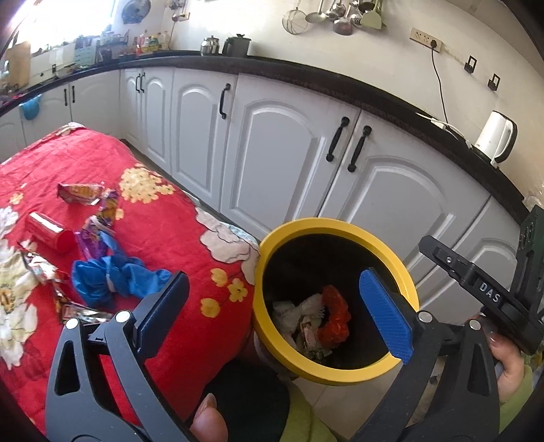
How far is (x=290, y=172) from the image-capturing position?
619 mm

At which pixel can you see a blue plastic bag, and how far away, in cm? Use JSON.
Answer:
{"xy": [112, 275], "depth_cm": 12.5}

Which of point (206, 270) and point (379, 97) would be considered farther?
point (379, 97)

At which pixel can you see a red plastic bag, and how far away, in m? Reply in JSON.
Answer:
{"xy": [335, 320], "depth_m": 0.395}

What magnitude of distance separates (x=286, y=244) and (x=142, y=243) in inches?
8.64

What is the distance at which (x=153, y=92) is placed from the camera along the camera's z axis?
0.840 meters

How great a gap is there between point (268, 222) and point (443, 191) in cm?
58.9

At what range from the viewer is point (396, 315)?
0.068 meters

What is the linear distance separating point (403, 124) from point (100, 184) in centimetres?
57.3

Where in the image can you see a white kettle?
(494, 139)

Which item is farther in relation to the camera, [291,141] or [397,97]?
[397,97]

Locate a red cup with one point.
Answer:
(49, 231)

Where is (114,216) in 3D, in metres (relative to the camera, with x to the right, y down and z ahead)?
(-0.154, 0.000, 0.162)

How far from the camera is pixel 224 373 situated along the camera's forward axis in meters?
0.196

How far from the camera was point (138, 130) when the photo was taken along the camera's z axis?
1095 mm

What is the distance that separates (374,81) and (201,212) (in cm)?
100.9

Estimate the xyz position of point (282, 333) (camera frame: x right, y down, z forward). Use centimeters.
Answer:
(2.2, 24.5, 39.2)

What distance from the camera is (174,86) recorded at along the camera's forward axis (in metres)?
0.732

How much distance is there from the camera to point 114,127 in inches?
47.03

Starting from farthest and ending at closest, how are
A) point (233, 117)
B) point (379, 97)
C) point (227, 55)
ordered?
point (227, 55) → point (233, 117) → point (379, 97)

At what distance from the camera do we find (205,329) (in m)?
0.149

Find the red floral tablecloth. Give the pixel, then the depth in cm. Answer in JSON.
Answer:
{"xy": [163, 217], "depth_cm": 20.8}
